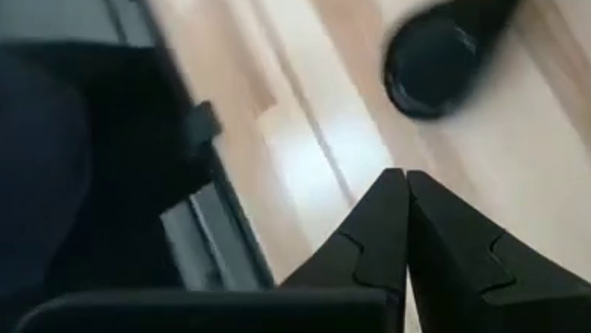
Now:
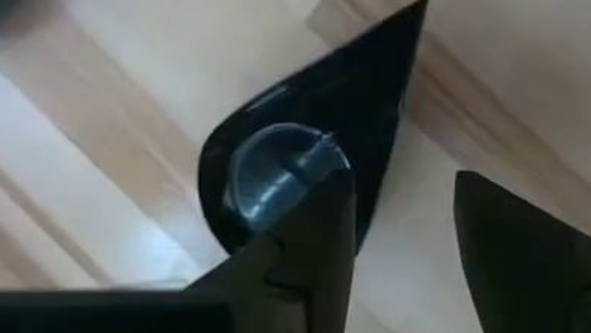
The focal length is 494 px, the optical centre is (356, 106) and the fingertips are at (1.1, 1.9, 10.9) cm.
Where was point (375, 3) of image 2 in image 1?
out of view
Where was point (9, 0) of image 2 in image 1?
out of view
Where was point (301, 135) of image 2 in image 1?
[451, 30]
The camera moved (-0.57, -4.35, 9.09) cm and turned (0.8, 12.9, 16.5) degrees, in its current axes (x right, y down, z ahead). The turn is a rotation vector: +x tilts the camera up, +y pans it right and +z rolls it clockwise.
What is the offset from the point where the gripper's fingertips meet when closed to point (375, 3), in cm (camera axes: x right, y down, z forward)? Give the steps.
Same point in image 1: out of view, so can't triangulate
Depth by eye ~ 13.1 cm
Right of the camera = (x - centre x) * depth / focal length = (375 - 356) * 13.1 / 494 = 0.5 cm
Down from the camera = (y - centre y) * depth / focal length = (3 - 106) * 13.1 / 494 = -2.7 cm
Offset = (right, down, depth) - fingertips = (0.5, -2.7, 13.1) - (1.1, 1.9, 10.9) = (-0.6, -4.6, 2.2) cm
Between the fingers? no
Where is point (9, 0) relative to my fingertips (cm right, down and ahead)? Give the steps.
Same point in image 1: out of view, so can't triangulate
Depth by eye ~ 16.0 cm
Right of the camera ~ -11.4 cm
Down from the camera ~ -3.5 cm
Offset = (right, down, depth) - fingertips = (-11.4, -3.5, 16.0) - (1.1, 1.9, 10.9) = (-12.5, -5.4, 5.1) cm
Between the fingers? no
